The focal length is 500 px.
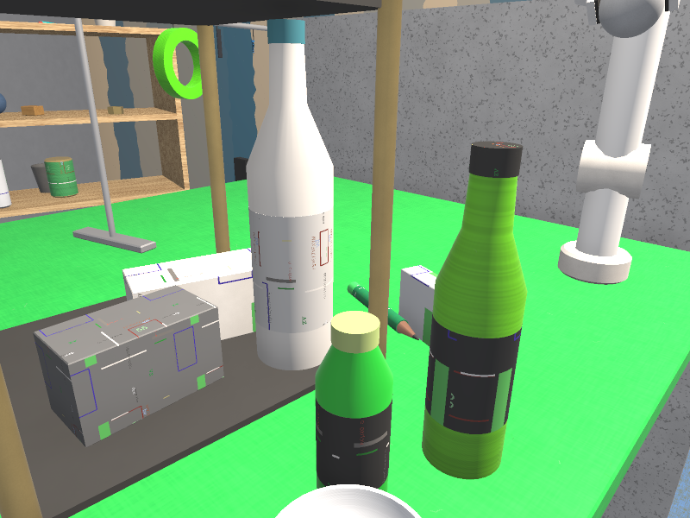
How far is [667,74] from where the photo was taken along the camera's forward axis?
0.771 meters

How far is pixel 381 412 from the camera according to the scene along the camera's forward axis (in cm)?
30.9

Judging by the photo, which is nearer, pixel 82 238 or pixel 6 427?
pixel 6 427

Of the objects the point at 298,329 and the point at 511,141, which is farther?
the point at 511,141

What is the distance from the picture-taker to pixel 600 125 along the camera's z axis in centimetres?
64.3

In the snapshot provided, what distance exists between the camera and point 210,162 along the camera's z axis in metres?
0.647

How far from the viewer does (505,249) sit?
310 millimetres

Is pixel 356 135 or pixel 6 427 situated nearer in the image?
pixel 6 427

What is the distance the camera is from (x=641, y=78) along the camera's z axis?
593 mm

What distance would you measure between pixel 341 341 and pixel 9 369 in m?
0.359

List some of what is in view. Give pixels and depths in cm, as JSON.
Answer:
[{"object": "marker", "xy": [393, 319], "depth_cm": 55.3}, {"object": "bottle", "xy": [354, 406], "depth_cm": 29.9}, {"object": "box", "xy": [129, 360], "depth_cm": 38.3}]

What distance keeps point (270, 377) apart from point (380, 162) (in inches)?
8.57

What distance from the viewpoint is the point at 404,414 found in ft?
1.392

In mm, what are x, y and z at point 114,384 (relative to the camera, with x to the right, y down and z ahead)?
(-174, 95, 379)

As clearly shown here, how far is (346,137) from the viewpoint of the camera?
1260 mm

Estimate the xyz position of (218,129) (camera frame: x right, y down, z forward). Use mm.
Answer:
(-160, -164, 634)

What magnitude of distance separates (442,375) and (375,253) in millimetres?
148

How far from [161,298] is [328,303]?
0.150 metres
